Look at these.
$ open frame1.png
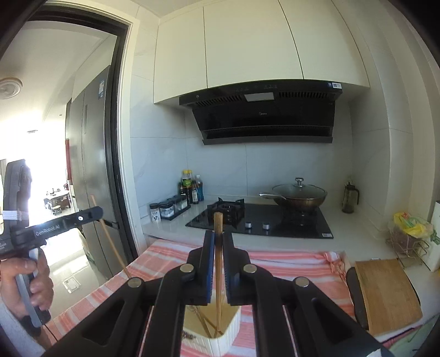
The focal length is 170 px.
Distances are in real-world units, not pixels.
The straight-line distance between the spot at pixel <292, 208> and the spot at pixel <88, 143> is fifty-three inches.
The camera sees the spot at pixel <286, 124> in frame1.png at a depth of thirty-five inches.
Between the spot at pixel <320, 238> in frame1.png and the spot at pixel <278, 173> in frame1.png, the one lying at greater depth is the spot at pixel <278, 173> in frame1.png.
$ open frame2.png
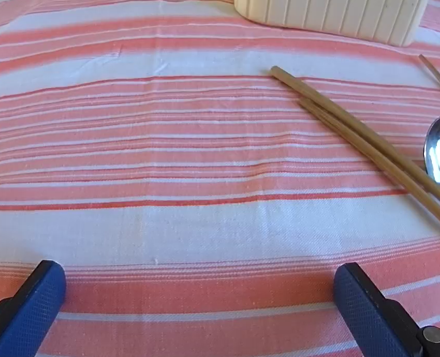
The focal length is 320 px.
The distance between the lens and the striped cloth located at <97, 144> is six inches.
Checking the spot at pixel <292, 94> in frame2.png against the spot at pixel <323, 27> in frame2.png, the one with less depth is the spot at pixel <292, 94> in frame2.png.
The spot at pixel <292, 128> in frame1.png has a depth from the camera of thirty-five inches.
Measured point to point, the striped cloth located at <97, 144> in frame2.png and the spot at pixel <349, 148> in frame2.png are five inches apart.
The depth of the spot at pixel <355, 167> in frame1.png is thirty-two inches.
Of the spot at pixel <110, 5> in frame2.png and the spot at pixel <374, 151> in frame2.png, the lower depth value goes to the spot at pixel <374, 151> in frame2.png.
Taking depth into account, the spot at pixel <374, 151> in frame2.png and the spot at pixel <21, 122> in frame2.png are seven inches apart.
